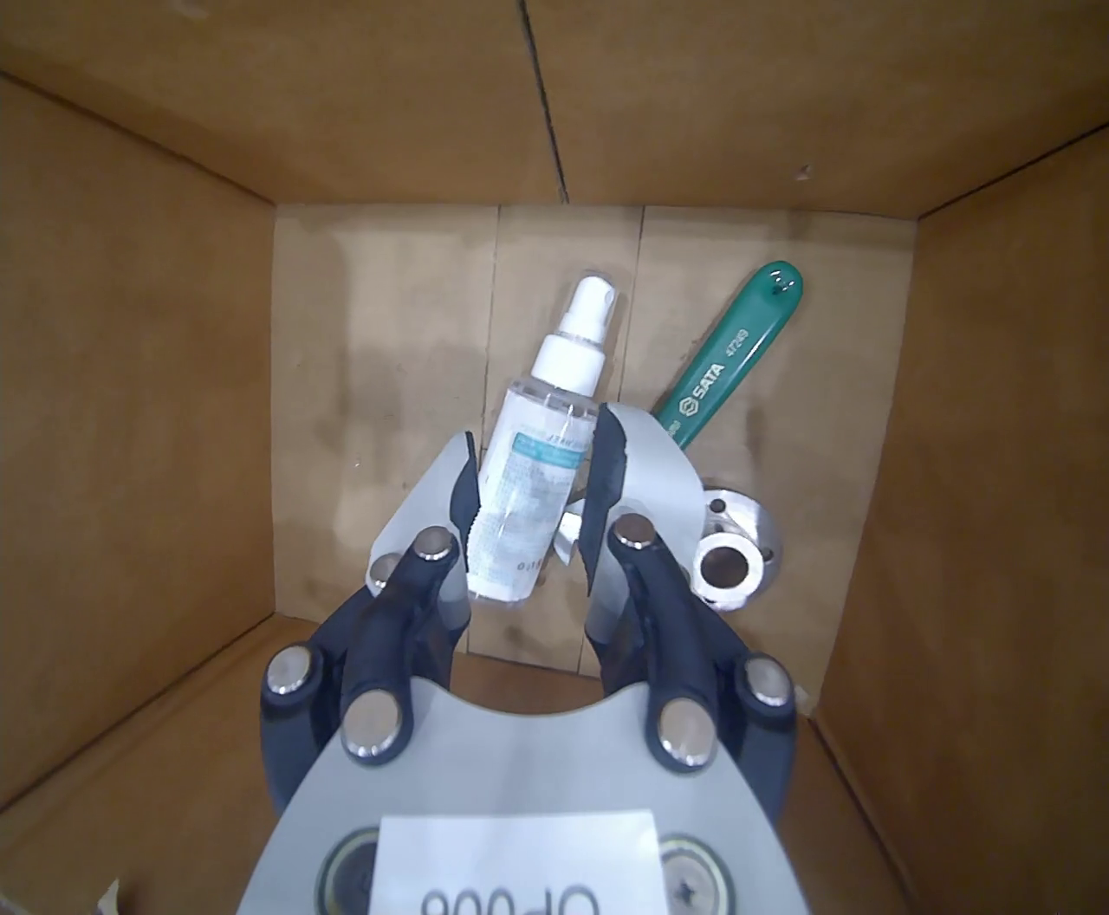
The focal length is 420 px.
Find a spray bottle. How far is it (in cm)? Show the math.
Position in the image: (566, 354)
Endpoints: (484, 599), (598, 275)
Span in the image = √((598 − 484)² + (599 − 275)²) = 343 px
Actual span ≈ 13.4 cm
Distance = focal length × actual span ÷ span in the image = 420 × 13.4 ÷ 343 = 16.4 cm
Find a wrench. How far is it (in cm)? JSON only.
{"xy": [730, 354], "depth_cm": 16.3}
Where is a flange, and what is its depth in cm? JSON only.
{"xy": [730, 555], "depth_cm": 16.5}
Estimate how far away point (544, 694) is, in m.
0.198
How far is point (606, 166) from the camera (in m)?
0.141
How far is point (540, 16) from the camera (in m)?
0.082
